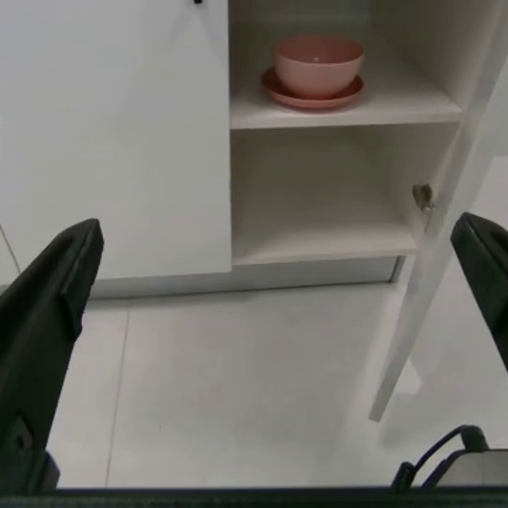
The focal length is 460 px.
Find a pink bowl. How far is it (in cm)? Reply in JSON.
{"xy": [311, 48], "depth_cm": 76.6}
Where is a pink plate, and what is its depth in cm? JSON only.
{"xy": [282, 96], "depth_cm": 72.2}
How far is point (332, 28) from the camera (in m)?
1.023
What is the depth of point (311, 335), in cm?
89.5
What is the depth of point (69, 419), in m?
0.764
